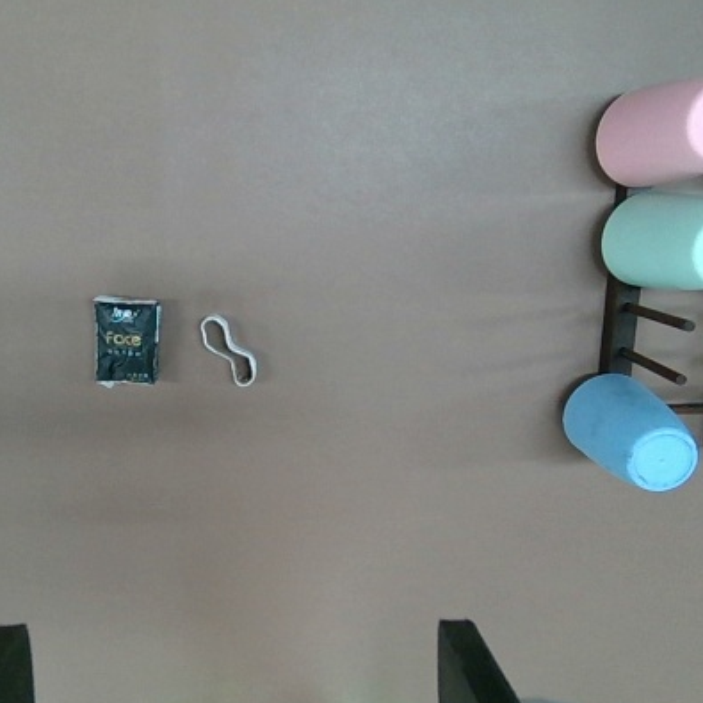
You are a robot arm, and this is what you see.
Measured across, the black snack packet at x=125, y=342 comes to 53 millimetres.
The distance between the lens and the black snack packet at x=125, y=342 is 588 millimetres.
